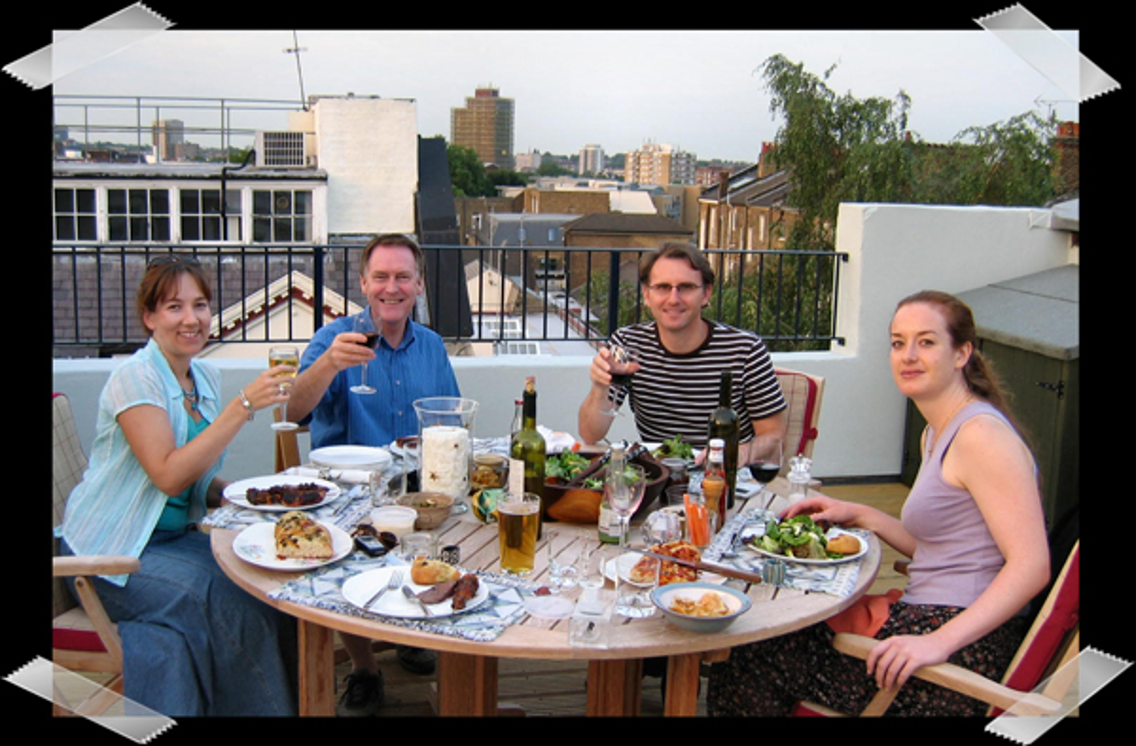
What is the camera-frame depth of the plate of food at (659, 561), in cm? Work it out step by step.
Edges: (618, 576), (724, 568)
Actual size across the line of sight ≈ 22.0 cm
Apparent size = √((724 − 618)² + (576 − 568)²) = 106 px
Focal length ≈ 950 px
Distance from the camera = focal length × actual size / apparent size = 950 × 22.0 / 106 = 197.2 cm
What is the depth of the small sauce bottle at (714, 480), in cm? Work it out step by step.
Edges: (712, 439), (716, 533)
Actual size across the line of sight ≈ 22.1 cm
Apparent size = √((716 − 712)² + (533 − 439)²) = 94 px
Distance from the camera = focal length × actual size / apparent size = 950 × 22.1 / 94 = 223.4 cm
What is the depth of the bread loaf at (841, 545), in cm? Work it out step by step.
Edges: (825, 545), (861, 545)
Actual size across the line of sight ≈ 8.1 cm
Apparent size = 861 − 825 = 36 px
Distance from the camera = focal length × actual size / apparent size = 950 × 8.1 / 36 = 213.8 cm
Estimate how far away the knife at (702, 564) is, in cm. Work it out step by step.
Edges: (628, 549), (761, 580)
Actual size across the line of sight ≈ 28.3 cm
Apparent size = √((761 − 628)² + (580 − 549)²) = 137 px
Distance from the camera = focal length × actual size / apparent size = 950 × 28.3 / 137 = 196.2 cm
